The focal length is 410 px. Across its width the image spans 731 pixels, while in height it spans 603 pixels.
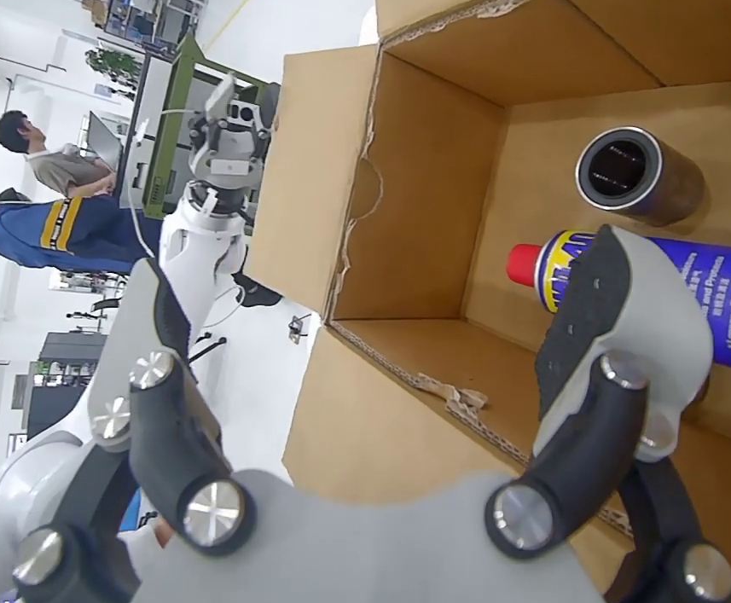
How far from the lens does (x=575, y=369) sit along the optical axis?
0.266 feet

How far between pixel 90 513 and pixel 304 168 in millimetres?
331

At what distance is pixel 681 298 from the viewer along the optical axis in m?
0.076

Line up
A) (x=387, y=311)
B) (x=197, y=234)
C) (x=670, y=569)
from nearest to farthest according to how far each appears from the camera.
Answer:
1. (x=670, y=569)
2. (x=387, y=311)
3. (x=197, y=234)

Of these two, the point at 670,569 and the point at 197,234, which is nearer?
the point at 670,569

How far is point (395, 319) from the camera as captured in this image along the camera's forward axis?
37.0 cm

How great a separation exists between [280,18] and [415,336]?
3.371 m

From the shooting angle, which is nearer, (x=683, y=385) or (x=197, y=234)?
(x=683, y=385)

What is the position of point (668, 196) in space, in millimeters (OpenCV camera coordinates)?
(180, -60, 223)

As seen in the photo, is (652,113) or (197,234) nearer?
(652,113)

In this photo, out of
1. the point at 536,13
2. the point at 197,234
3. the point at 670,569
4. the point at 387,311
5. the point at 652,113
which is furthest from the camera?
the point at 197,234

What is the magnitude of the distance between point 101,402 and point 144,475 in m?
0.024

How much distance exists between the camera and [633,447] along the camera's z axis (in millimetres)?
68

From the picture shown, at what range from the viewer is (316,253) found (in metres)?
0.354

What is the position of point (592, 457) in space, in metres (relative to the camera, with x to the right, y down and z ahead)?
(0.036, 0.025, 0.066)

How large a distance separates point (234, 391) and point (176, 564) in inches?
113.34

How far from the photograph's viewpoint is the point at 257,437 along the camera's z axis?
2.437 meters

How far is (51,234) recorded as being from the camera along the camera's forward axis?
1.437m

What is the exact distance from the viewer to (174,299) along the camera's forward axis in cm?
10.9

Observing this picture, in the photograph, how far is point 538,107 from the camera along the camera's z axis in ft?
1.121

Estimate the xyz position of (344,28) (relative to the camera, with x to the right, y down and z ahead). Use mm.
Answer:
(-135, -1467, 2006)

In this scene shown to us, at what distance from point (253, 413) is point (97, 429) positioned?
2.569 m

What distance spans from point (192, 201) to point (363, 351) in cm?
30.0
